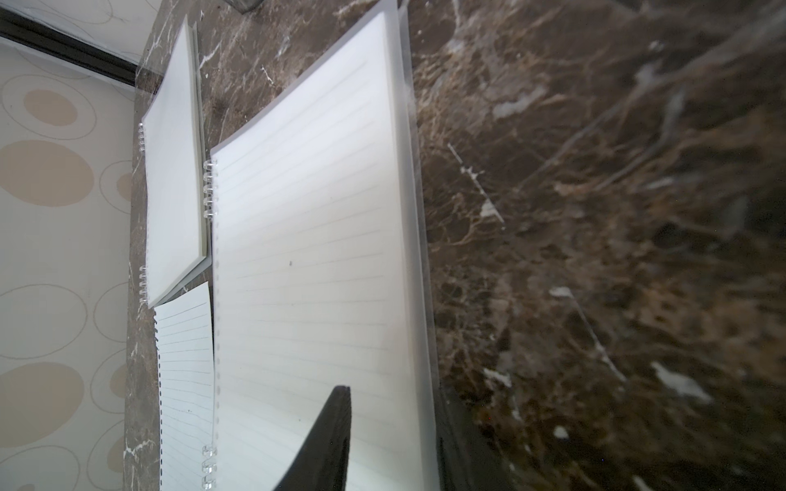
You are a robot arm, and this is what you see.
**Which half of the frame is the better place to drop a tool that must not touch the large notebook at (170, 127), right or left?**
right

**Suppose the large notebook at (170, 127) gets nudged to the right in the picture; would it end up more centred?**
yes

**Were the page at (184, 326) moved across to the gripper's other side, would it appear left of the gripper in the image?**
no

